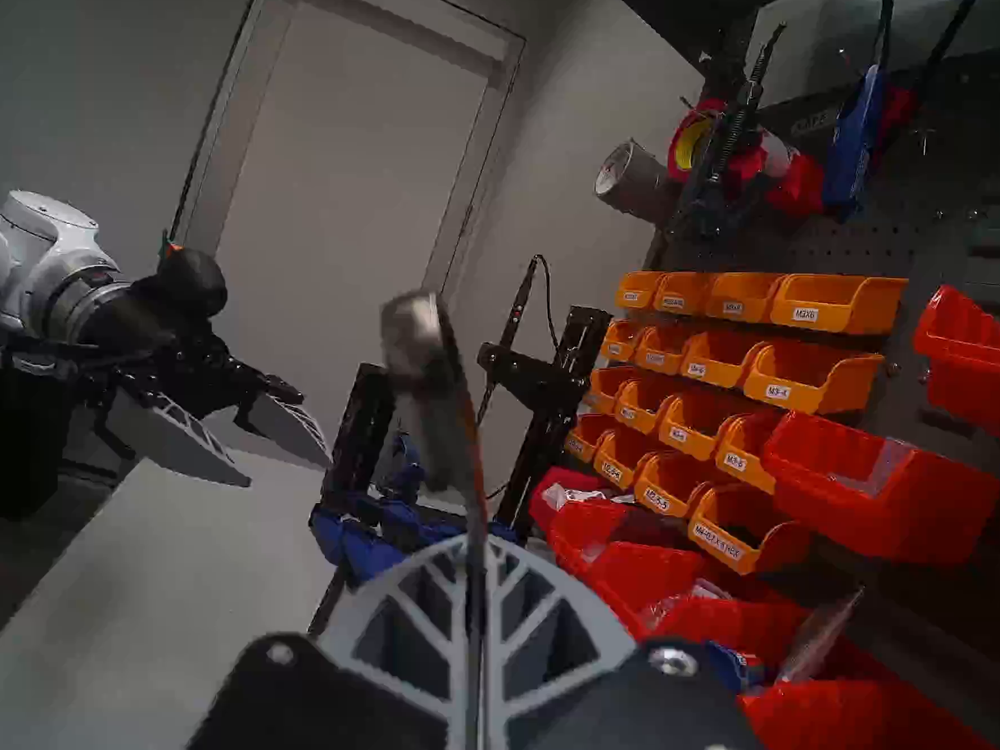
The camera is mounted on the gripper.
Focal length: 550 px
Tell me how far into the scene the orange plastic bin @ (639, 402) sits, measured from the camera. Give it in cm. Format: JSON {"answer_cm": 72.4}
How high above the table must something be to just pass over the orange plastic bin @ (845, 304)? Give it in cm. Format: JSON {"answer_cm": 45.5}
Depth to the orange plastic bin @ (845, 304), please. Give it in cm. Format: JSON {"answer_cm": 51.0}
